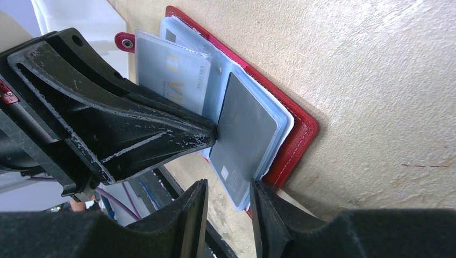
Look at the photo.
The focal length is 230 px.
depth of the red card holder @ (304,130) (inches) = 5
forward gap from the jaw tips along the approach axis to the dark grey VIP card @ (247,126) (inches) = 1
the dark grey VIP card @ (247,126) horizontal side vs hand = right
